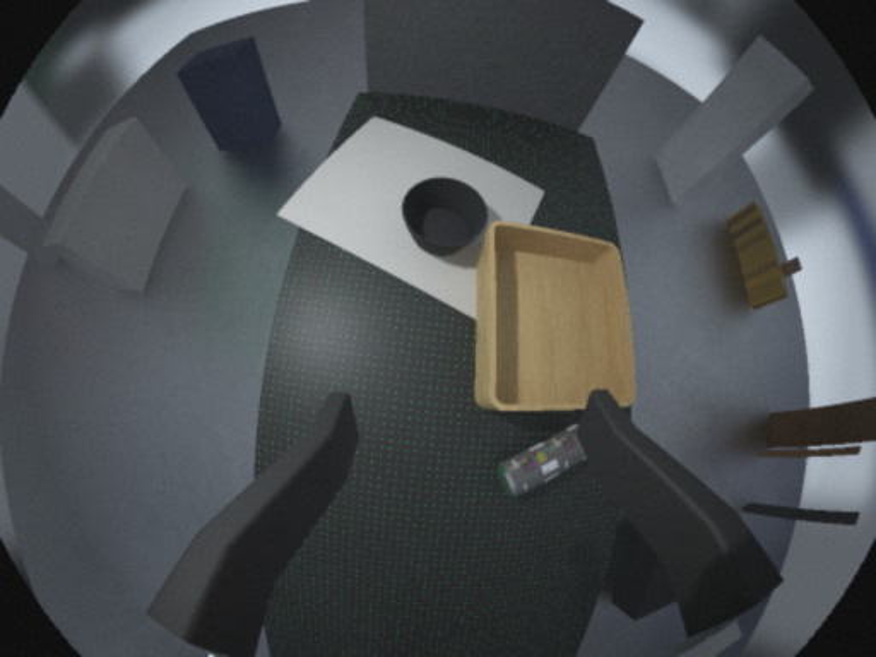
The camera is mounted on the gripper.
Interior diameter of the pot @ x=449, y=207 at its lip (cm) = 12.1
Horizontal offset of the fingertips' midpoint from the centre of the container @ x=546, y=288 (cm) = 22.3
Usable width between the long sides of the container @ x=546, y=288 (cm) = 21.0
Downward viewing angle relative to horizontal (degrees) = 75
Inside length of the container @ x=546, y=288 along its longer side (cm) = 24.0
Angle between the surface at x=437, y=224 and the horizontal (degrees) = 0
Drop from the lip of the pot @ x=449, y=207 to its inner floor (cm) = 6.1
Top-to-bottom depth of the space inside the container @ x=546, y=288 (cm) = 6.9
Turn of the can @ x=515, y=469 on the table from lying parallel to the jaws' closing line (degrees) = 21
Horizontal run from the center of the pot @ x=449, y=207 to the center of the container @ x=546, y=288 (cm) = 22.5
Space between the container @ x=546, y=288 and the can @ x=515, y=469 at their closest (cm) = 2.4
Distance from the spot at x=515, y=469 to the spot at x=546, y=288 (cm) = 27.8
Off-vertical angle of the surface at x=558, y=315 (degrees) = 90
